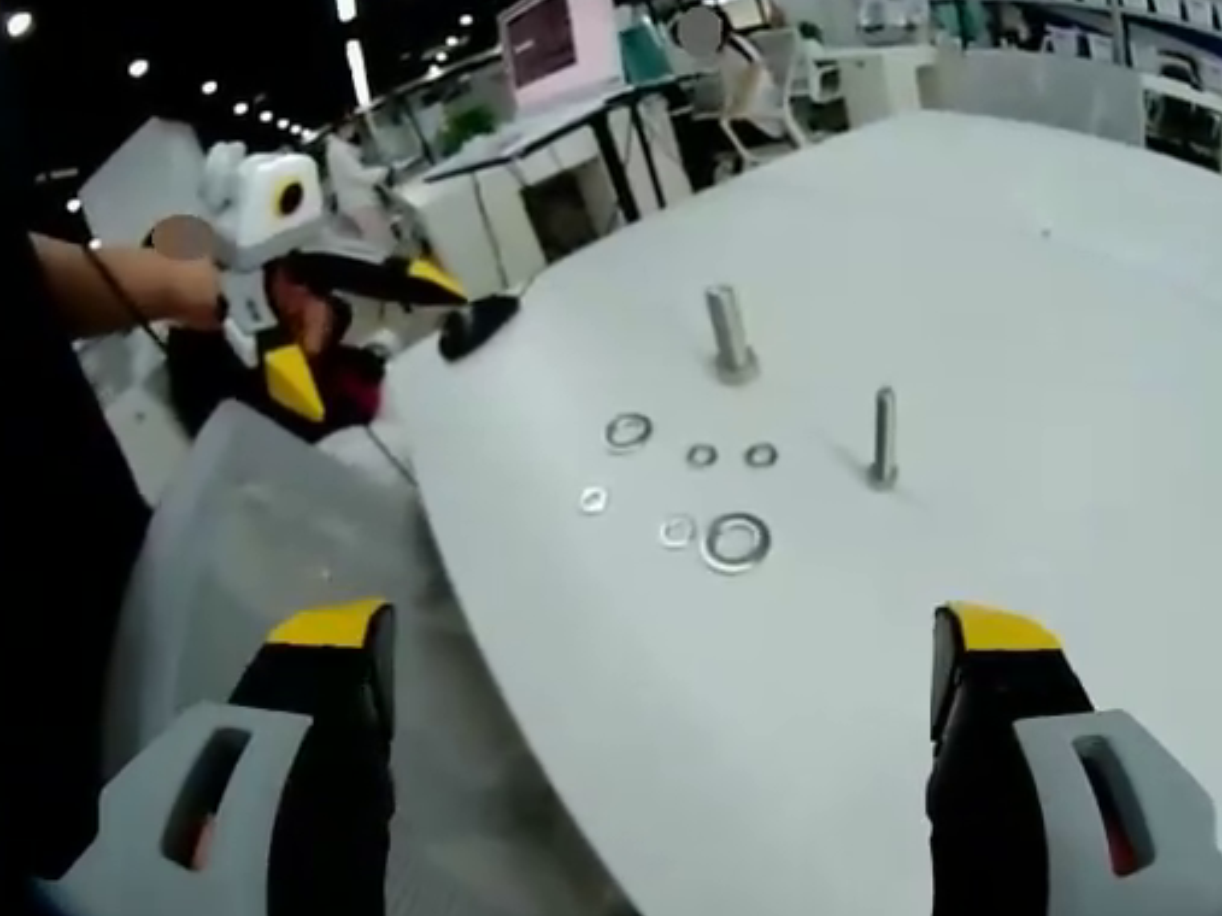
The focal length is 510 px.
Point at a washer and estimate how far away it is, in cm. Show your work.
Position in the image: (736, 541)
Opposite edges: (702, 544), (770, 544)
Apparent size = 770 − 702 = 68 px
Real size ≈ 3.4 cm
Depth = focal length × real size ÷ apparent size = 510 × 3.4 ÷ 68 = 25.5 cm
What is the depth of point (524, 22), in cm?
78.7
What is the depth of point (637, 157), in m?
2.060
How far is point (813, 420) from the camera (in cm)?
29.4
